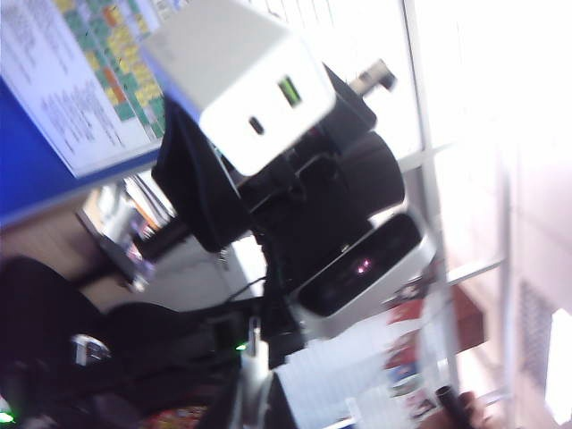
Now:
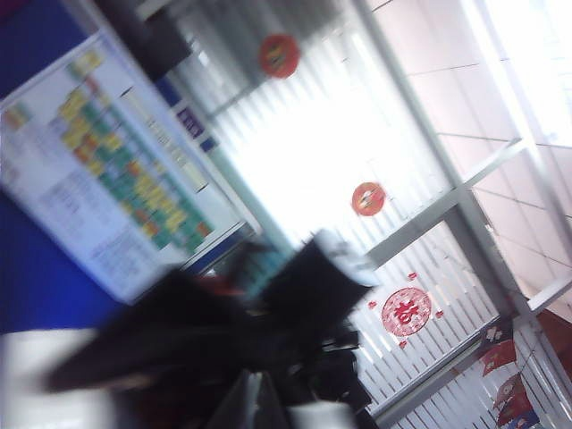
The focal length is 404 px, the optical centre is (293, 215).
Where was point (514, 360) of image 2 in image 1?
[419, 317]
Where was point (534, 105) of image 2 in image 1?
[523, 93]
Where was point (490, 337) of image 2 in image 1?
[405, 293]
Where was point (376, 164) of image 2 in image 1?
hidden
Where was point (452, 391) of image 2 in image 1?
[357, 330]
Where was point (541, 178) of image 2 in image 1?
[502, 164]
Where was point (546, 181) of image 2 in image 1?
[505, 169]
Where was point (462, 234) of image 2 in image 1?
[414, 196]
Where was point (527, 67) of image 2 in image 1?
[532, 52]
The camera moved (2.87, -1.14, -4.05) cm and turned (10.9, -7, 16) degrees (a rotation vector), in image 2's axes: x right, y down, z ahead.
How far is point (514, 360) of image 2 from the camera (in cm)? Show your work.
Same point in image 1: (419, 317)
Lens distortion: small
Corrected for the turn = (419, 317) rotated by (-10.9, 7, -16) degrees = (523, 359)
Shift in x = 523 - 514 = 9 px, too small to triangulate
Estimated depth ≈ 212.5 cm
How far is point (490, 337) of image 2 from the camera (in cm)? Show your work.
Same point in image 1: (405, 293)
Lens distortion: small
Corrected for the turn = (405, 293) rotated by (-10.9, 7, -16) degrees = (498, 336)
Shift in x = 498 - 490 = 8 px, too small to triangulate
Estimated depth ≈ 207.1 cm
